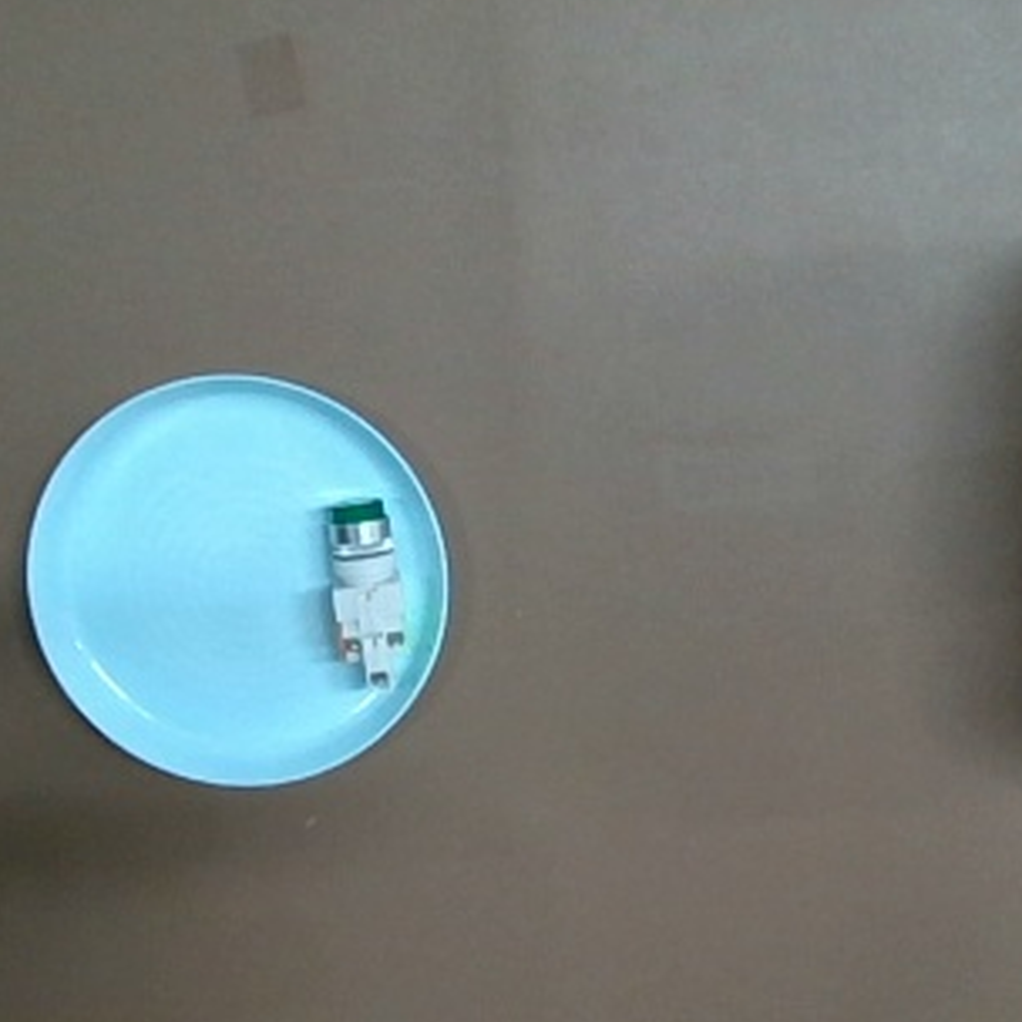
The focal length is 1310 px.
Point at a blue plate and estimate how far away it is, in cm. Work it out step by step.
Pixel: (179, 579)
Edge pixels: (28, 581), (445, 581)
Size in pixels = 445 - 28 = 417 px
True size ≈ 18.4 cm
Depth = focal length × true size / size in pixels = 1310 × 18.4 / 417 = 57.8 cm
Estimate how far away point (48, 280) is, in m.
0.556
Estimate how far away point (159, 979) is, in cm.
63.7
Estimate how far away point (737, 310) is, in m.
0.569
